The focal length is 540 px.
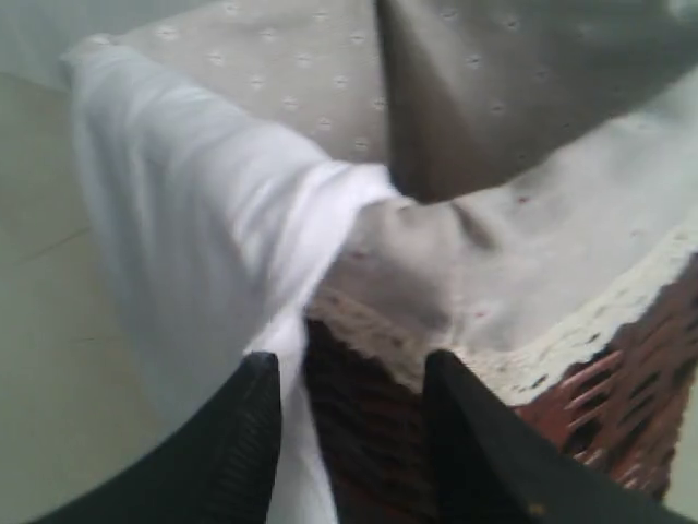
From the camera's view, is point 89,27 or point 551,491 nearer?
point 551,491

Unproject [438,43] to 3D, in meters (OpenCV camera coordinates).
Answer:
(0.063, -0.136, 0.371)

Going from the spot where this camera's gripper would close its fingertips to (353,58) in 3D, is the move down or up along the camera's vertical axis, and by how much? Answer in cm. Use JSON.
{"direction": "up", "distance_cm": 16.2}

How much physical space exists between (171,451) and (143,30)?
11.57 inches

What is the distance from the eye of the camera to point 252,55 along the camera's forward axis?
343 millimetres

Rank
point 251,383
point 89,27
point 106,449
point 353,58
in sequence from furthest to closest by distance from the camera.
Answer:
point 89,27
point 106,449
point 353,58
point 251,383

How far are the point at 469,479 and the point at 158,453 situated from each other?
0.154 ft

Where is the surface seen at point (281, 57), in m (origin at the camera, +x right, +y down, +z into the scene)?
(-0.043, -0.120, 0.354)

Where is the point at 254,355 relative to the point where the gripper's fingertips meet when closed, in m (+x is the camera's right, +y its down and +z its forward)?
(-0.021, -0.010, -0.008)

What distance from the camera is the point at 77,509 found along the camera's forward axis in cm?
6.3

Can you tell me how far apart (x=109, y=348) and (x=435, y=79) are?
1.622 feet

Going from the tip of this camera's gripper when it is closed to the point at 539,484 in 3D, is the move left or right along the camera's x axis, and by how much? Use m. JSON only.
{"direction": "right", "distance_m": 0.023}

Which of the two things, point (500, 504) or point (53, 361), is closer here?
point (500, 504)

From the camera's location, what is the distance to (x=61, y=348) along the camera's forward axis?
65.2 cm

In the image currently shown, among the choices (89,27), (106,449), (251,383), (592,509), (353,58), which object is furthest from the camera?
(89,27)

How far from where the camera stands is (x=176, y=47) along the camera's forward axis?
31.8 cm

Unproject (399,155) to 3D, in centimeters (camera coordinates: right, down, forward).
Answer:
(4.1, -6.7, 42.3)

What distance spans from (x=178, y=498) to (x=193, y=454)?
0.011 metres

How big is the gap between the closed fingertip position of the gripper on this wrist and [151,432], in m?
0.484

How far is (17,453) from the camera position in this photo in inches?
21.10

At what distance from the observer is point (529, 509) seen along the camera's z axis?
63mm

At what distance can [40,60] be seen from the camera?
146.4 cm

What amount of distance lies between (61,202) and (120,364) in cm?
47.4

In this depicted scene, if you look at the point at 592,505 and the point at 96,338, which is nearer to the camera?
the point at 592,505

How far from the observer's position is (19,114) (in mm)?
1409

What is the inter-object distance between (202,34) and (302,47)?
0.067 meters

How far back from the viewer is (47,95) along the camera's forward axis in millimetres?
1511
